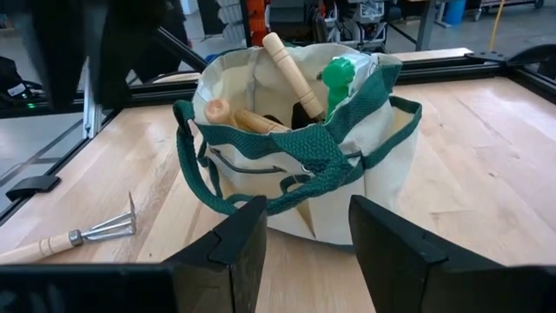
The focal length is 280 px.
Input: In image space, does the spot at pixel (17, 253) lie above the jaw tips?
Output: no
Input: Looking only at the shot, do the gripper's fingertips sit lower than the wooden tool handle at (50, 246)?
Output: no
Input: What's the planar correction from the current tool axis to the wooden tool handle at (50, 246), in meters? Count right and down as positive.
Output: -0.228, 0.116
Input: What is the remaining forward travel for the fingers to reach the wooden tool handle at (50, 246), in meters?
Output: 0.122
